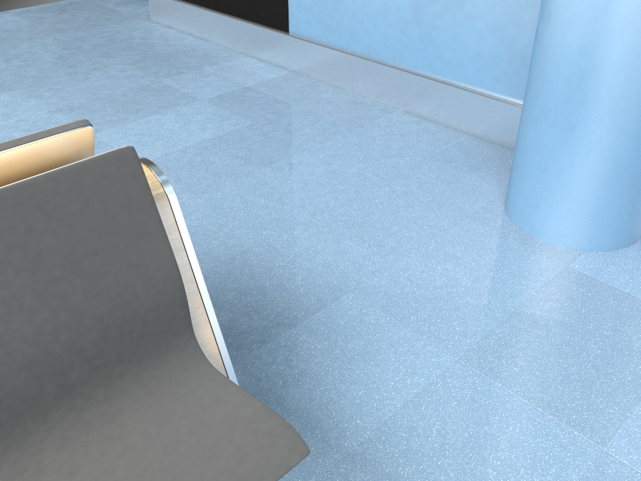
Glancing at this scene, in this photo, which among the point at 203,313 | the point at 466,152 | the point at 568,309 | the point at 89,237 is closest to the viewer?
the point at 89,237

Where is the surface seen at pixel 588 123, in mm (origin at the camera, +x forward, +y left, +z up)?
(2317, -984, 427)

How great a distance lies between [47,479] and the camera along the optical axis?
128 centimetres

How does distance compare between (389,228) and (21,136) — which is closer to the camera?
(389,228)

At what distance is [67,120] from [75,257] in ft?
8.88

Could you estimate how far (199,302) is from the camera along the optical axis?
158 centimetres

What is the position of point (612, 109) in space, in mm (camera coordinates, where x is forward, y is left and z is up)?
(2258, -1044, 468)

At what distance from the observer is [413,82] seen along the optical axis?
3.69 meters

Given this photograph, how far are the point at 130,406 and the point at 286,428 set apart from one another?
0.36m

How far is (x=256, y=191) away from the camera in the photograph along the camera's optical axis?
3.01m

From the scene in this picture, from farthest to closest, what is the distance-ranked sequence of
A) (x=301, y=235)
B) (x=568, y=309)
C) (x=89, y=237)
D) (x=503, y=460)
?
(x=301, y=235), (x=568, y=309), (x=503, y=460), (x=89, y=237)

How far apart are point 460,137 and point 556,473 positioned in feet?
7.07

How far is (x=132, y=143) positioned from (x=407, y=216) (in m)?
1.60

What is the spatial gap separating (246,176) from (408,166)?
818 millimetres

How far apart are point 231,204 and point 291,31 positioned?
6.24 ft

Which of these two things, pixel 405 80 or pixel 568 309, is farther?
pixel 405 80

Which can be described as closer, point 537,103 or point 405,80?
point 537,103

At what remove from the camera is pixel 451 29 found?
3.40 meters

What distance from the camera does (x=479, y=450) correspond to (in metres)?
1.79

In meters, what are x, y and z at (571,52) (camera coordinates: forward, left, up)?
(2.24, -0.89, 0.67)

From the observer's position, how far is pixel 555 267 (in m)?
2.50

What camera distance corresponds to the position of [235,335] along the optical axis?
2182 millimetres

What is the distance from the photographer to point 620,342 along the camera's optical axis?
2.15 m
